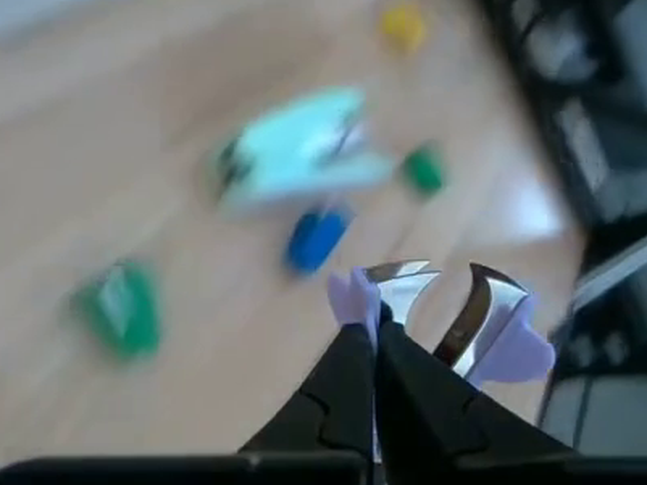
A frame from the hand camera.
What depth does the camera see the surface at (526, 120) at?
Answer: 61.5 cm
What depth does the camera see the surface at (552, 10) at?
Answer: 58.8 cm
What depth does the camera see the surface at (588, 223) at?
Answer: 67.4 cm
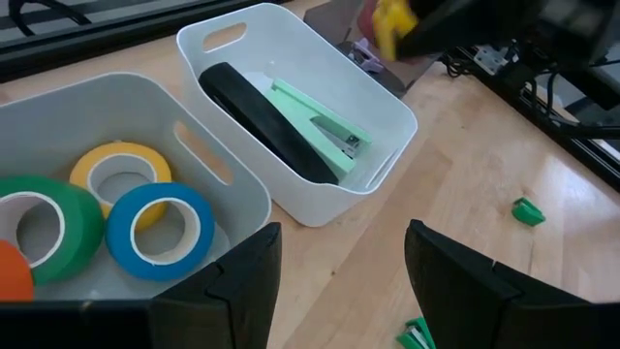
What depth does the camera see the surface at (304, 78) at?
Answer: 34.7 cm
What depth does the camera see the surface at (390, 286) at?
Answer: 28.5 cm
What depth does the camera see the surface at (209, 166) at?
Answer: 23.8 cm
